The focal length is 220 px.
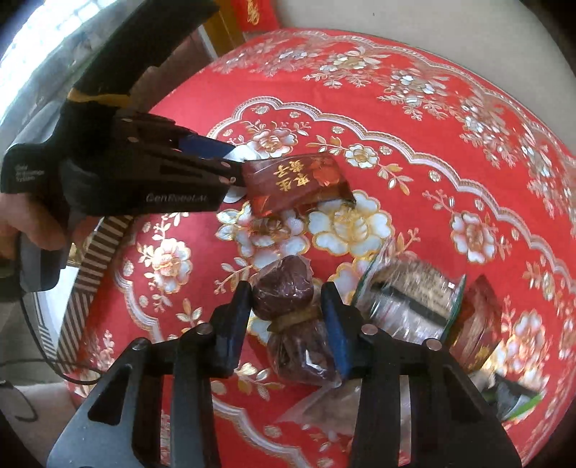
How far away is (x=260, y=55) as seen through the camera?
30.3 cm

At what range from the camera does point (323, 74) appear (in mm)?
236

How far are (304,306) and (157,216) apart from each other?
17.6 cm

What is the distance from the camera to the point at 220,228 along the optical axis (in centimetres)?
17.6

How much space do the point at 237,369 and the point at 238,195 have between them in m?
0.13

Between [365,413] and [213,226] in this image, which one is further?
[213,226]

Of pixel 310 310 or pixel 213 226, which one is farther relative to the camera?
pixel 213 226

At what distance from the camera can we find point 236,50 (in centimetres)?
34.3

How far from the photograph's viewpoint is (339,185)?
149 millimetres

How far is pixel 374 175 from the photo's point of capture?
16.6 centimetres

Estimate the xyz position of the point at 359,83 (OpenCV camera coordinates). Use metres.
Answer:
(0.092, -0.188, 0.216)

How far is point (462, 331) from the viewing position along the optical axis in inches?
3.56

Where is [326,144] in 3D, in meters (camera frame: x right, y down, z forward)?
(0.037, -0.082, 0.187)

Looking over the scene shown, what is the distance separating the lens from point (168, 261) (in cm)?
17.6

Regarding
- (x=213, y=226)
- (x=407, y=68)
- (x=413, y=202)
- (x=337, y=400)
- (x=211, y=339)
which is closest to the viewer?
(x=211, y=339)

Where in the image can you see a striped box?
(90,259)

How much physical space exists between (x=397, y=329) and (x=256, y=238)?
0.12m

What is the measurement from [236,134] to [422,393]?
0.25 m
